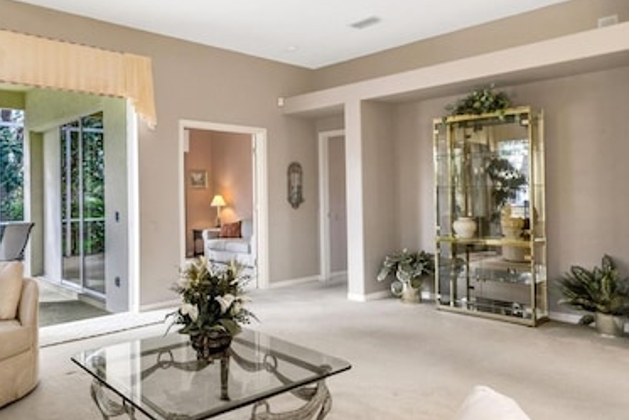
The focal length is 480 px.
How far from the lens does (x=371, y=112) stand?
6114 mm

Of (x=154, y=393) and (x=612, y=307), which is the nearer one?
(x=154, y=393)

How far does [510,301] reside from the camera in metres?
5.49

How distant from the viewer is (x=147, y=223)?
5186mm

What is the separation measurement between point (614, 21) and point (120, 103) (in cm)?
484

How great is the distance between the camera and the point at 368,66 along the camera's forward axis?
6.53 m

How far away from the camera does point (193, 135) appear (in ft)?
31.3

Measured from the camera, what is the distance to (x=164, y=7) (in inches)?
175

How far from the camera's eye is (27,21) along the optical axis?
13.5 ft

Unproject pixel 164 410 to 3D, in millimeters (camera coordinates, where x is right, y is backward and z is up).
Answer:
(-619, -1930, -818)

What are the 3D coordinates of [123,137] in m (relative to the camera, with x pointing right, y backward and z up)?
(-2.15, -5.11, 0.81)

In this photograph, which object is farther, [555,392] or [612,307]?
[612,307]

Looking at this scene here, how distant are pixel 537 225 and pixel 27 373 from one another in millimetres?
4785

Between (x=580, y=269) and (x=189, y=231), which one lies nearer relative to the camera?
(x=580, y=269)

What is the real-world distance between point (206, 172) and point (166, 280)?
4650 millimetres

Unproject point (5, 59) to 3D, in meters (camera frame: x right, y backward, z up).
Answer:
(-2.80, -3.91, 1.36)

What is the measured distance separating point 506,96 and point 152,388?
15.4 ft

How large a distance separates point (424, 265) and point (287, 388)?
4.03m

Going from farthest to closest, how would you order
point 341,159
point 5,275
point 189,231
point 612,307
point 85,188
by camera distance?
1. point 189,231
2. point 341,159
3. point 85,188
4. point 612,307
5. point 5,275

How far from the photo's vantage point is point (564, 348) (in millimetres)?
4411

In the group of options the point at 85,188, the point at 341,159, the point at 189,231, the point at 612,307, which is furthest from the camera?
the point at 189,231

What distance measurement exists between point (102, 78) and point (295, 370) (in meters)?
3.69

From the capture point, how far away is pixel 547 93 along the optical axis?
215 inches
